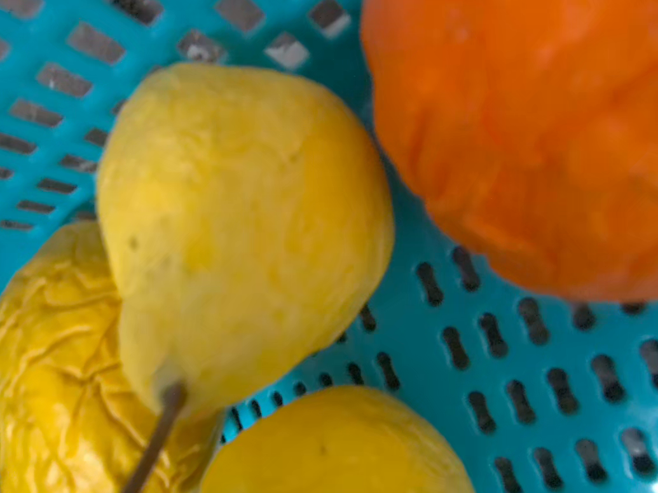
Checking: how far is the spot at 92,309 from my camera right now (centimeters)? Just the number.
9
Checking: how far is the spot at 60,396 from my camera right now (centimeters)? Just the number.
9
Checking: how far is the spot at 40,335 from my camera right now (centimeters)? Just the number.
9
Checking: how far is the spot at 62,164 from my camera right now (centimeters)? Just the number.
10
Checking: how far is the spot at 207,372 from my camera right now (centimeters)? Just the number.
6
